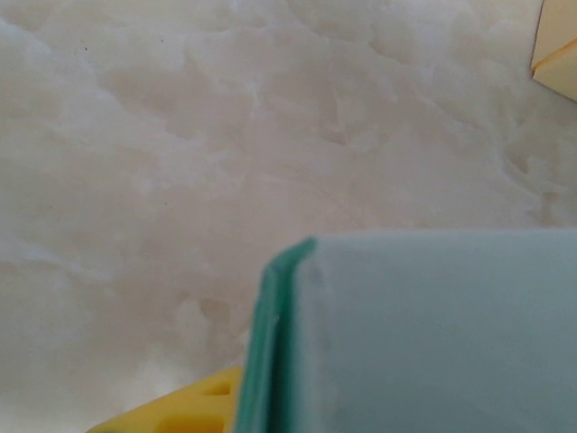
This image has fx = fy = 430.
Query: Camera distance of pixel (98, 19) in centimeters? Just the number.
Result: 14.0
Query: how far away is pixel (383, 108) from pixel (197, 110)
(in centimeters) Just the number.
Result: 7.2
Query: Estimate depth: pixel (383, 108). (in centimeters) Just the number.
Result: 17.1
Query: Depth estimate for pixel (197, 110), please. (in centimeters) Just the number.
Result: 14.6
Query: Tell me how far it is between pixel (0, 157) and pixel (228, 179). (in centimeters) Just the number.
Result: 7.0
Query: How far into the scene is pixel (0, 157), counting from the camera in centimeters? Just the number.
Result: 12.3
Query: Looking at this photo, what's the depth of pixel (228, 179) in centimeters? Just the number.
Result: 14.6
